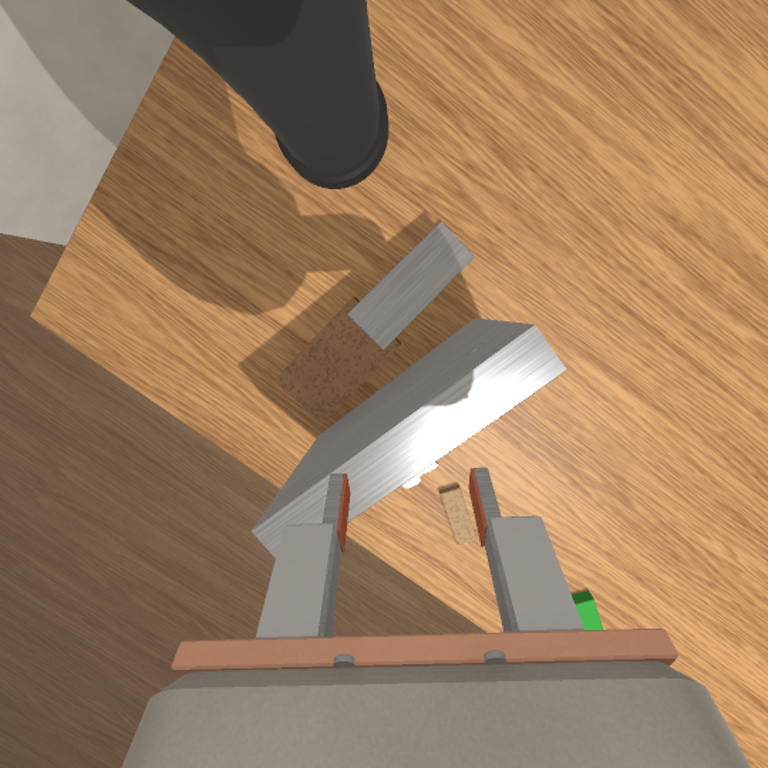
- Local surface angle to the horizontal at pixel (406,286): 15°
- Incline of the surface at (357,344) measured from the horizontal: 0°
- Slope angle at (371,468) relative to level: 0°
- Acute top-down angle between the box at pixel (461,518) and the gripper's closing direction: 74°
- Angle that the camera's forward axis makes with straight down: 11°
